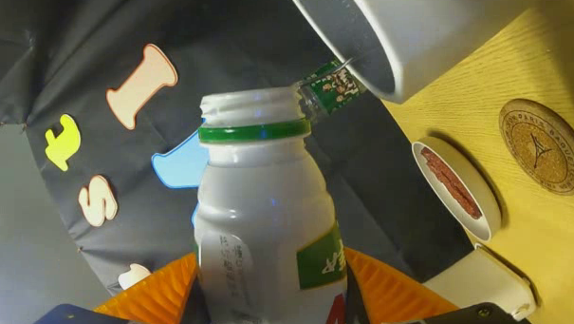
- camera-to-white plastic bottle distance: 9.3 cm
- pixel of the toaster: can't see any toaster
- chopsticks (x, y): no chopsticks visible
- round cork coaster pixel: (544, 144)
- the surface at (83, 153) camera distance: 95.1 cm
